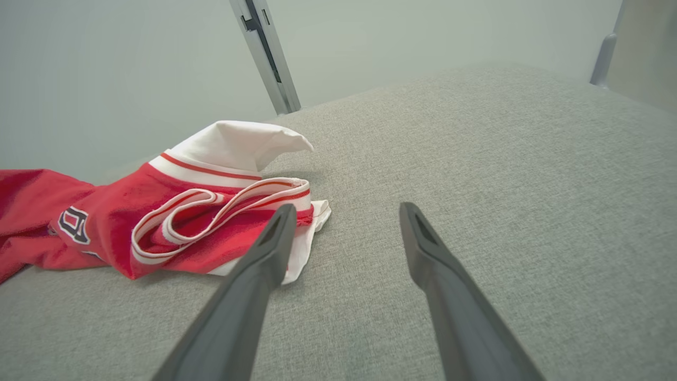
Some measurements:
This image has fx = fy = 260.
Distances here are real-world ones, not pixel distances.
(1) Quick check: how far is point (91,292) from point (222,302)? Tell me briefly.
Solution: Looks like 242 millimeters.
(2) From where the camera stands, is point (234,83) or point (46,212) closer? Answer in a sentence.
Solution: Point (46,212) is closer.
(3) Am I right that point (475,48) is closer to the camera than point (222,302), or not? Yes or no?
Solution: No
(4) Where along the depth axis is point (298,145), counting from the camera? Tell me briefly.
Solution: Roughly 224 millimeters.
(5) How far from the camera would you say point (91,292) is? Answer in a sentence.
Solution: That's 214 millimeters.
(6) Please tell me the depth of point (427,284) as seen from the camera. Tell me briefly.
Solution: 81 millimeters.
